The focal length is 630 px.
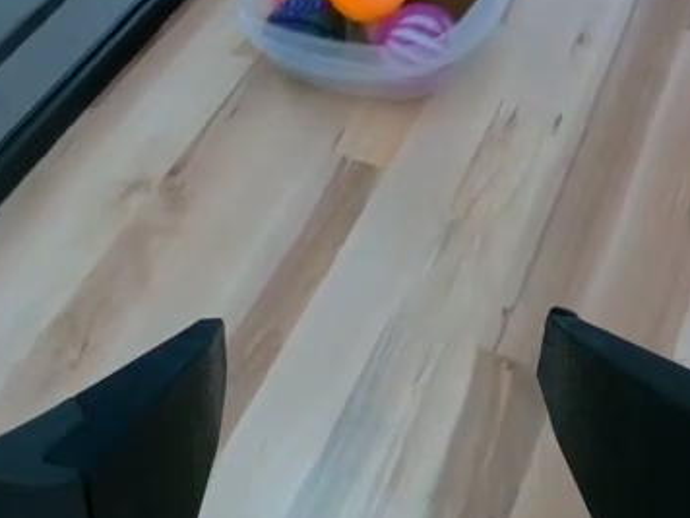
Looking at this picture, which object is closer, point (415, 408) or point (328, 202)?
point (415, 408)

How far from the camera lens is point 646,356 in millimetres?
89

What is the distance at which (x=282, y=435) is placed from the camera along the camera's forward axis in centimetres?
30.9

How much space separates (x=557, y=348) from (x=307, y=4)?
0.347 meters

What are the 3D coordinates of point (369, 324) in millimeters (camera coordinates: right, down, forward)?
(12, 34, 333)

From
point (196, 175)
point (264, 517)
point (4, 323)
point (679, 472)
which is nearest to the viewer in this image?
point (679, 472)

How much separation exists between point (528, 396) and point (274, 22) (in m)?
0.273

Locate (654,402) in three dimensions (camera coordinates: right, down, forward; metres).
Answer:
(0.036, 0.017, 0.075)

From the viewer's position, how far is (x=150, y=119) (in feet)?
1.414

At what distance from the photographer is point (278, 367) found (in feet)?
1.073

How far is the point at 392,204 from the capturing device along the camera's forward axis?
1.213 ft

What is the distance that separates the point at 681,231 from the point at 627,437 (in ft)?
0.973

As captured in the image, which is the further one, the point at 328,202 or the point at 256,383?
the point at 328,202

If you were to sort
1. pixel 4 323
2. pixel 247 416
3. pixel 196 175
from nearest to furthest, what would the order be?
pixel 247 416, pixel 4 323, pixel 196 175

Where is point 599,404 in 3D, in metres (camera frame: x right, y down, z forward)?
(0.035, 0.020, 0.087)

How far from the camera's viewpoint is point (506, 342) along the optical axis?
0.319m

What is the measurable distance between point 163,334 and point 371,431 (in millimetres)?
126

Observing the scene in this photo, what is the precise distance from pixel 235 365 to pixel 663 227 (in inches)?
9.43

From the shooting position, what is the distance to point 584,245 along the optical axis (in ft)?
1.120

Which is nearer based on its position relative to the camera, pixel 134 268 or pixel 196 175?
pixel 134 268

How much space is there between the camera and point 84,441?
2.50 inches

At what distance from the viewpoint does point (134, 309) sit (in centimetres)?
35.5

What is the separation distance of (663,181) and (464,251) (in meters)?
0.120
